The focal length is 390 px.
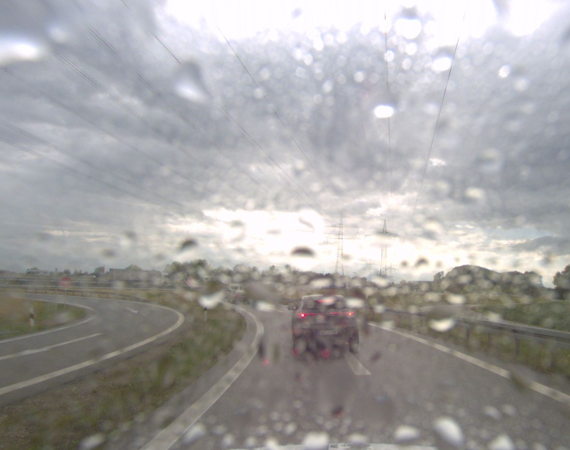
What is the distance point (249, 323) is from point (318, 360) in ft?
39.8

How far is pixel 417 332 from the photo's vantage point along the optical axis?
45.3 feet

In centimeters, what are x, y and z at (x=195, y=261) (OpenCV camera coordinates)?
(-763, 336, 3603)

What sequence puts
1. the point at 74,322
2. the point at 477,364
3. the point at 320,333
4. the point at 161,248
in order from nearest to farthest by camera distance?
1. the point at 477,364
2. the point at 320,333
3. the point at 74,322
4. the point at 161,248

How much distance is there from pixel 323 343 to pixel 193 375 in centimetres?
316

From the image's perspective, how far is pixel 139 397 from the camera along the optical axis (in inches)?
238

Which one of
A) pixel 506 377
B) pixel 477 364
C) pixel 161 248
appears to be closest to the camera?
pixel 506 377

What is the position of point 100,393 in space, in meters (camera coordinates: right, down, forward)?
(-2.83, 2.60, 6.15)

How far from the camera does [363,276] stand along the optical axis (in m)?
22.7

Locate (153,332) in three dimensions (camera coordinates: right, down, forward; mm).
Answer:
(-4993, 4143, 15442)

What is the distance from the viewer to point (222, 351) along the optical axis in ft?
35.7

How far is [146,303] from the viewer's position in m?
43.1

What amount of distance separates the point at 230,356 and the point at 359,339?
3248 millimetres

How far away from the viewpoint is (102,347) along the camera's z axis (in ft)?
38.8

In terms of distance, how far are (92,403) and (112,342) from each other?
7.77m

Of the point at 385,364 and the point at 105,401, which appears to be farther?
the point at 385,364

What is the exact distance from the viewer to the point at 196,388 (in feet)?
21.4

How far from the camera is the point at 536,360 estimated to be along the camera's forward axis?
7.79 meters

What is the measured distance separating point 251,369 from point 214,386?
1.58 m

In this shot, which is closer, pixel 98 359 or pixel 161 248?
pixel 98 359

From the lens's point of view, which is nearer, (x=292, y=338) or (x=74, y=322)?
(x=292, y=338)

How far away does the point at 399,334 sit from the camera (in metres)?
13.1

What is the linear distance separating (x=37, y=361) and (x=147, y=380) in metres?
3.68
